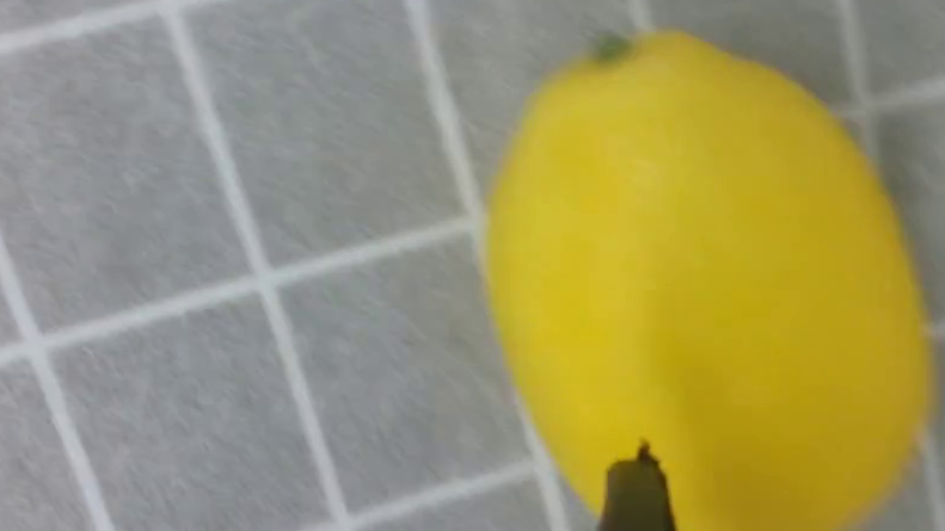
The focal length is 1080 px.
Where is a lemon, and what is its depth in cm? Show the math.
Position in the image: (701, 283)
Opposite edges: (513, 373), (897, 226)
Apparent span = √((897 - 513)² + (373 - 226)²) = 411 px
True span ≈ 6.2 cm
Depth = focal length · true span / apparent span = 1080 · 6.2 / 411 = 16.3 cm
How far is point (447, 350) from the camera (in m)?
0.20
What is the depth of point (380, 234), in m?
0.19
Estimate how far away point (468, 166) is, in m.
0.20
